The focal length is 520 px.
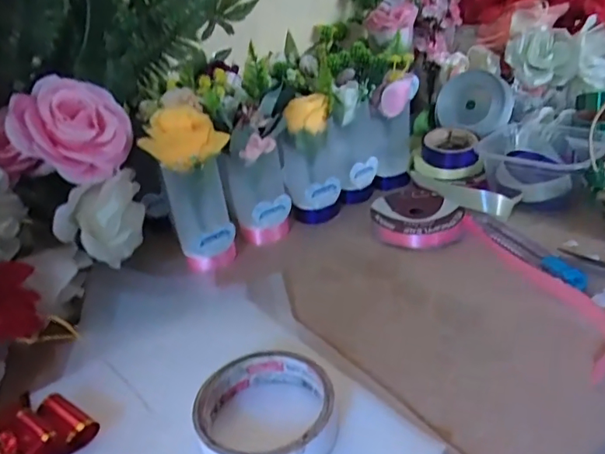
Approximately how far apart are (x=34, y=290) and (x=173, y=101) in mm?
214

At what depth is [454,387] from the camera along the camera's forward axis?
0.35 m

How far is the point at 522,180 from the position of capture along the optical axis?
528mm

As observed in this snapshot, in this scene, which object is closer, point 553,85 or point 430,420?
point 430,420

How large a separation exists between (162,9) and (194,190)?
0.17m

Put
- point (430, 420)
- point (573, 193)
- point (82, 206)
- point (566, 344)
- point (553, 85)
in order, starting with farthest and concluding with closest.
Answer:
point (553, 85), point (573, 193), point (82, 206), point (566, 344), point (430, 420)

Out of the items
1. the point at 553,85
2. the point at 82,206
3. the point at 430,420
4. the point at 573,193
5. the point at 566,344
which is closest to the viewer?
the point at 430,420

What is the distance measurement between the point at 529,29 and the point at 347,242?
0.36 meters

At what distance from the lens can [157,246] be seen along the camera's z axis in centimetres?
54.7

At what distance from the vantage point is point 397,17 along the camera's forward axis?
1.977 ft

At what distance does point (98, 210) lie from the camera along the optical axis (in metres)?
0.44

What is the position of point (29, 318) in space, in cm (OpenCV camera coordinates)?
(-20.8, 7.0, 39.5)

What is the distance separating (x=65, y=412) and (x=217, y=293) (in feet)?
0.54

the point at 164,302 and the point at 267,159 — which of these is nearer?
the point at 164,302

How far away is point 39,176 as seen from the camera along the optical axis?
1.478ft

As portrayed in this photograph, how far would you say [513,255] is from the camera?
46.7 cm

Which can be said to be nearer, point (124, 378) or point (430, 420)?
point (430, 420)

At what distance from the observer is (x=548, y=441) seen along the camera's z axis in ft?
1.01

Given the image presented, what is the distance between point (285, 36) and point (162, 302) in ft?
1.31

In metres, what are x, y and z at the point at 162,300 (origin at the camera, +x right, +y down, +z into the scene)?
(-0.127, 0.066, 0.470)

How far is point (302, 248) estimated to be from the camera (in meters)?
0.51

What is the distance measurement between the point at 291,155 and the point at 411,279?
0.18 metres

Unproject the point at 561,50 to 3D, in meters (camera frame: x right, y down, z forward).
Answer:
(0.307, -0.210, 0.617)
